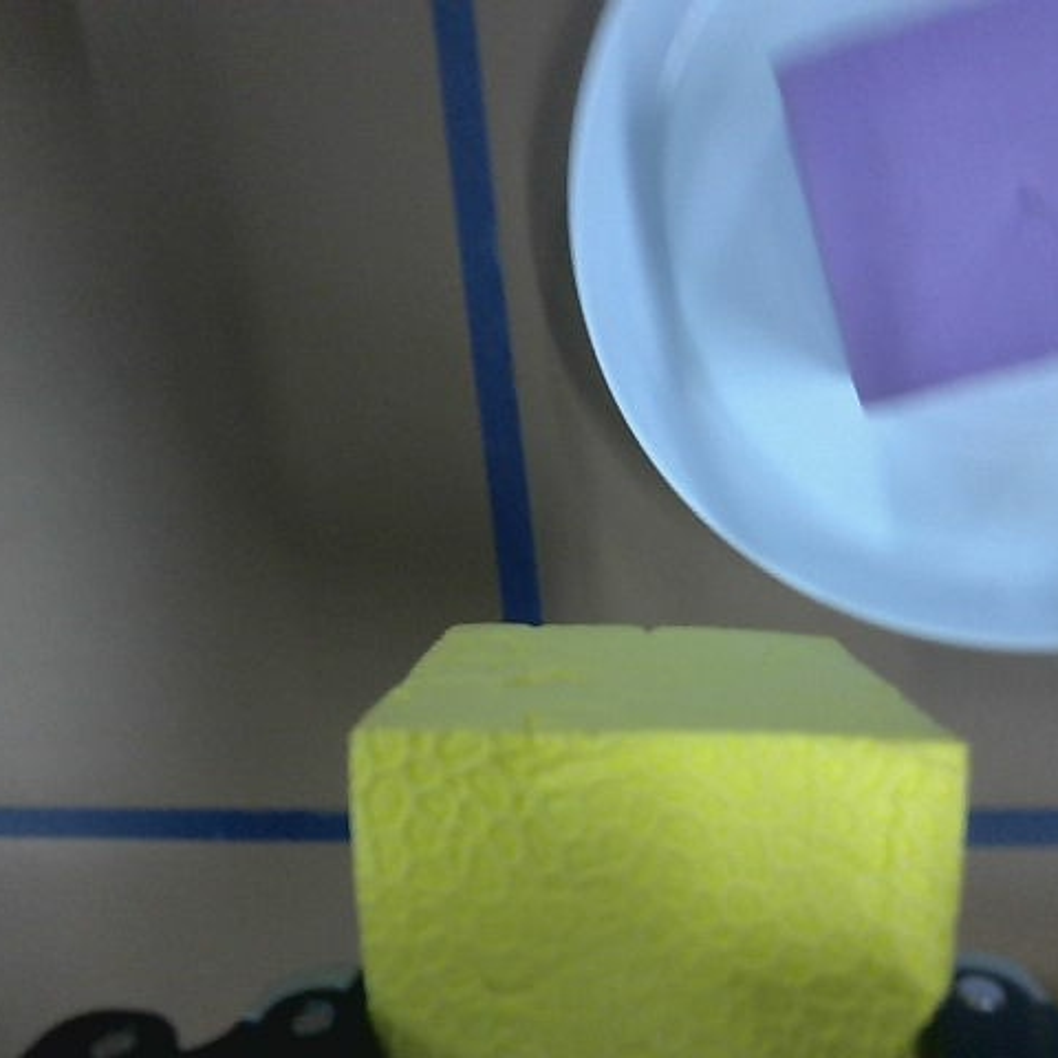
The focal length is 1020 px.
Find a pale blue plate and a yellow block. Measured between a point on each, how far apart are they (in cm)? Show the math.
Pale blue plate: at (728, 530), depth: about 22.4 cm
Yellow block: at (657, 849), depth: about 10.4 cm
Difference across the image: about 4.2 cm
Depth difference = 22.4 - 10.4 = 12.0 cm
Total distance = sqrt(difference across the image^2 + depth difference^2) = sqrt(4.2^2 + 12.0^2) = 12.7 cm
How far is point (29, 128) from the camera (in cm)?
25.6
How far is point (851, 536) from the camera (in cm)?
22.8
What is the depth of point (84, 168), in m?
0.26
